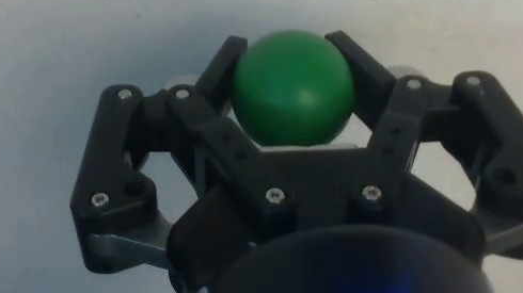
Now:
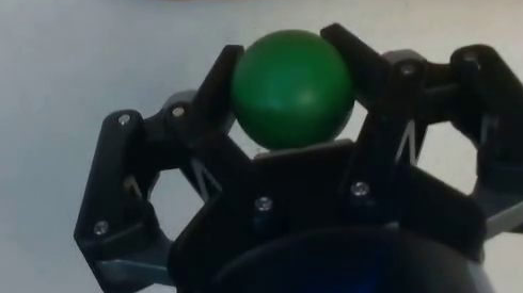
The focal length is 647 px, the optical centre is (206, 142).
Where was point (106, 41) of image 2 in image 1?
out of view
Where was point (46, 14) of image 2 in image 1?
out of view
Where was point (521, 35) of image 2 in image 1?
out of view
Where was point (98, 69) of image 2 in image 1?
out of view
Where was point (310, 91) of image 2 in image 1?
moved
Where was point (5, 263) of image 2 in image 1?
out of view
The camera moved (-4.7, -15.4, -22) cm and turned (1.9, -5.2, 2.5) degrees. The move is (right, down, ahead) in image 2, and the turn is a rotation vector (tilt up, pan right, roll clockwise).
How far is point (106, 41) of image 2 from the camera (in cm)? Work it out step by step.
Same point in image 1: out of view, so can't triangulate
Depth ≈ 41.7 cm
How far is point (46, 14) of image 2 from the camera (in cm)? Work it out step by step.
Same point in image 1: out of view, so can't triangulate
Depth ≈ 40.9 cm
